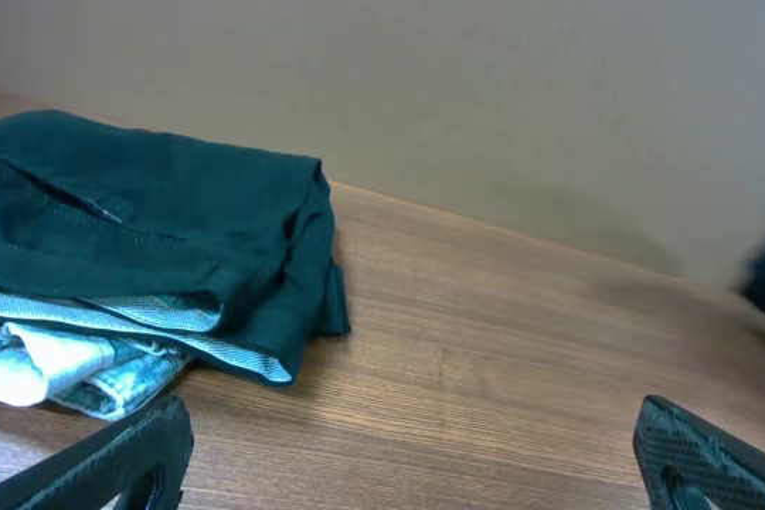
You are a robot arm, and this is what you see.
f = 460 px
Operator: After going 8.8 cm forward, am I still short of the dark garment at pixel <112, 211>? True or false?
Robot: True
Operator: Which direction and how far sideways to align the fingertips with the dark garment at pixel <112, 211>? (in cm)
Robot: Left: 20.4 cm
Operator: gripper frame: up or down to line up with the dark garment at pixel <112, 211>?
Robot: Down
